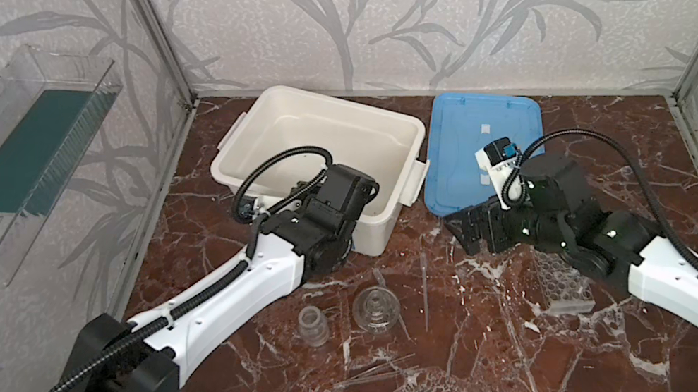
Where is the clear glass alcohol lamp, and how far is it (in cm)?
(376, 309), 84.7 cm
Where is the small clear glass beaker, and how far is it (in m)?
(313, 325), 0.812 m
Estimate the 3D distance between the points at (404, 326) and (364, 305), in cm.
8.5
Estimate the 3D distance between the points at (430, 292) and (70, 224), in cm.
62.0
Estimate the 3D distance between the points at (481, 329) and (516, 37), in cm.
63.2
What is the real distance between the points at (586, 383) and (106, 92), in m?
0.864
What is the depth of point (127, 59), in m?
1.041
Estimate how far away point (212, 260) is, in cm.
96.5
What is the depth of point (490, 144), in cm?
70.2
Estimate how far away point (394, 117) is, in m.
0.968
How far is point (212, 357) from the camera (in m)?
0.859
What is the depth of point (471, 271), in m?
0.951
